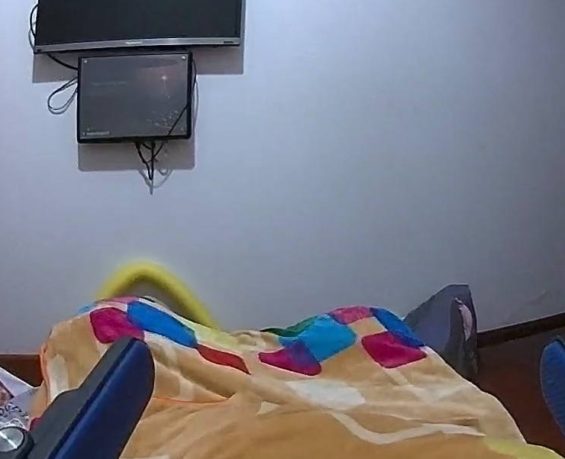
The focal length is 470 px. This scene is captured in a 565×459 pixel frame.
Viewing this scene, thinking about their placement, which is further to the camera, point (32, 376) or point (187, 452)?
point (32, 376)

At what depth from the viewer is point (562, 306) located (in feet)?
6.839

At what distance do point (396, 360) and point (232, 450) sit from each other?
0.485 metres

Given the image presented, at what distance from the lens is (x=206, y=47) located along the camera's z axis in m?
1.530

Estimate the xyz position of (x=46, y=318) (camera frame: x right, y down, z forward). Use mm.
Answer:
(-887, 335, 1579)

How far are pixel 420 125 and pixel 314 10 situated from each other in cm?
60.3

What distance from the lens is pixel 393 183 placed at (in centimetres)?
175.3

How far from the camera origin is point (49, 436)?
0.082 m

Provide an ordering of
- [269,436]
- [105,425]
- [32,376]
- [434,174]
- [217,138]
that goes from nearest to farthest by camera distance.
[105,425] → [269,436] → [32,376] → [217,138] → [434,174]

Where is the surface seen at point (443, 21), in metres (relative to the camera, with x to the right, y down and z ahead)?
(0.627, -0.835, 1.673)

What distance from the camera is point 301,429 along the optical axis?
552mm

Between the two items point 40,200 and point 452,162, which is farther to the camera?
point 452,162

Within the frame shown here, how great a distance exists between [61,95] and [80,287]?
2.208ft

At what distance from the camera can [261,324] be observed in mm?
1753

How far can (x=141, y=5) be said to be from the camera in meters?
1.390

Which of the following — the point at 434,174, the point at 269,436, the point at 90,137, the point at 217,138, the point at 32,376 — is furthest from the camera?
the point at 434,174

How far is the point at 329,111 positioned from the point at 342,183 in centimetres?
27.1

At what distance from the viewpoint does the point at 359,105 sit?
1.671 m

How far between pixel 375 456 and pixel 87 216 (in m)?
1.345

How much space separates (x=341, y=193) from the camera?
172.0 cm

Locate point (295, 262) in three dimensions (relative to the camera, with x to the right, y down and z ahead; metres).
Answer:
(0.048, 0.121, 1.734)

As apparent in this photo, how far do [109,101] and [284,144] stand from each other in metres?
0.629

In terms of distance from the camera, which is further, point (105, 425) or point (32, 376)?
point (32, 376)
